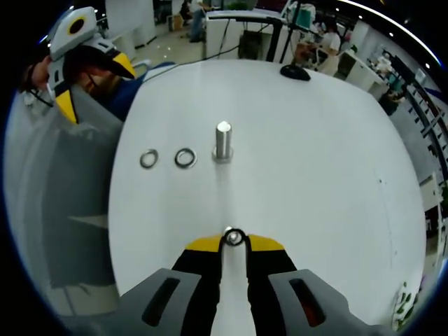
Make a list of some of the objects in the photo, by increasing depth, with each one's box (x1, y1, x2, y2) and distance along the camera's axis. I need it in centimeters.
- silver metal bolt: [213, 121, 233, 163]; 20.6 cm
- metal washer: [174, 148, 197, 169]; 22.9 cm
- black stand base: [280, 64, 311, 81]; 35.3 cm

